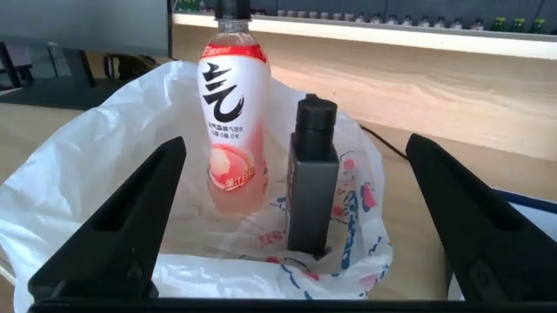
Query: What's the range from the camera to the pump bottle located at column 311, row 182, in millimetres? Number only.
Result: 235
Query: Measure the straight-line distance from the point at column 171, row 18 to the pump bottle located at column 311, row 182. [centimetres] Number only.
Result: 46.6
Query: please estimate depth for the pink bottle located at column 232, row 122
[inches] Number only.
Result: 10.3
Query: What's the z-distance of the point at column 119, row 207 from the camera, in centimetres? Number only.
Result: 8.1
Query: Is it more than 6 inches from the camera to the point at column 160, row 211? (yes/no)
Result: No
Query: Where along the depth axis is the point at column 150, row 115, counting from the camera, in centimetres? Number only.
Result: 22.0
